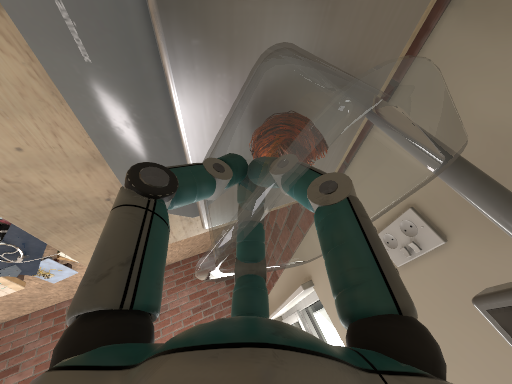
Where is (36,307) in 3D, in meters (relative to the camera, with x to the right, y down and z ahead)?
(-2.327, 1.225, 2.198)

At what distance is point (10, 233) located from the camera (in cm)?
127.9

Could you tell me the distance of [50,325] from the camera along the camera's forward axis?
2.181 meters

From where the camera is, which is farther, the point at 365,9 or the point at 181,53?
the point at 365,9

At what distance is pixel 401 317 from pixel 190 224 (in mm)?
483

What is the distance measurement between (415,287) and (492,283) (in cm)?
15.5

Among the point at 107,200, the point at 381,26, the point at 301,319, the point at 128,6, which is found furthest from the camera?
the point at 301,319

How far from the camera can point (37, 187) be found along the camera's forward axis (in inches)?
10.83

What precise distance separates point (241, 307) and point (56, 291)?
3.022 metres

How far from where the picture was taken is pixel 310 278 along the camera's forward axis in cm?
99.5

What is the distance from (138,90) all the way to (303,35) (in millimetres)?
136

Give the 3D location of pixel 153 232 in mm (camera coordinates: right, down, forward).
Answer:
(-31, 12, 62)

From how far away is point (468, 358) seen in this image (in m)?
0.418

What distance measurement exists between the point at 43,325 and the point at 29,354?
0.240 meters

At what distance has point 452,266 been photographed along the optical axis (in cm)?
40.1

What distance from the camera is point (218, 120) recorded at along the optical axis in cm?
18.5

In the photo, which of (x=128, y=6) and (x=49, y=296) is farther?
(x=49, y=296)

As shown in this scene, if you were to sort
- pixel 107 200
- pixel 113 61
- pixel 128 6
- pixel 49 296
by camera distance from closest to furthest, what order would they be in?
pixel 128 6, pixel 113 61, pixel 107 200, pixel 49 296

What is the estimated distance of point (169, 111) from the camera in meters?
0.182

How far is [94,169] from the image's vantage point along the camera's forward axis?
0.288 metres

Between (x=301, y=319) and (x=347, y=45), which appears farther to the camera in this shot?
(x=301, y=319)

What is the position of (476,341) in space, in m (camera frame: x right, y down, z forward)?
(0.421, 0.286, 0.396)

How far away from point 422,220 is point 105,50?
546mm
